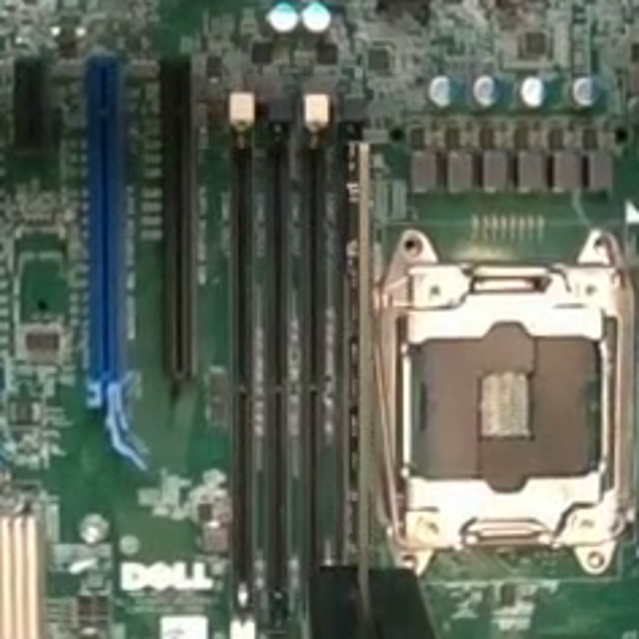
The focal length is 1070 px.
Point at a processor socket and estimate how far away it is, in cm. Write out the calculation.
Location: (507, 375)
Endpoints: (501, 549), (507, 267)
Apparent size = √((507 - 501)² + (549 - 267)²) = 282 px
Actual size ≈ 8.3 cm
Depth = focal length × actual size / apparent size = 1070 × 8.3 / 282 = 31.5 cm
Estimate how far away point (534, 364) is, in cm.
31.4
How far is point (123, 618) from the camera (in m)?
0.313
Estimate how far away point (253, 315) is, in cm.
31.0
